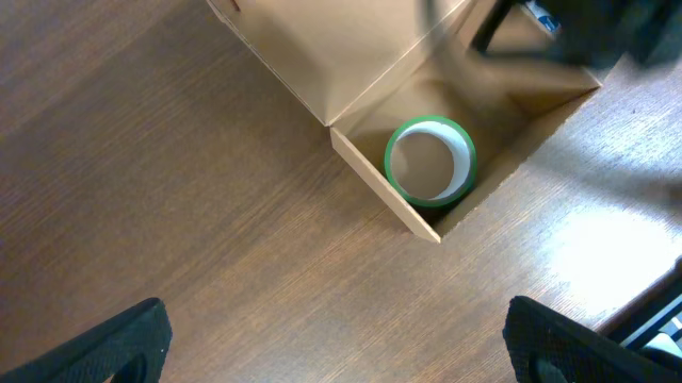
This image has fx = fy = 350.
<question>Relative to the hand, does the green tape roll at (434, 126) fall on the left or right?
(a) left
(b) right</question>
<answer>b</answer>
<question>Distance from the jaw tips to the green tape roll at (434, 126) along the approach axis?
(a) 11 inches
(b) 16 inches
(c) 5 inches
(d) 7 inches</question>
<answer>a</answer>
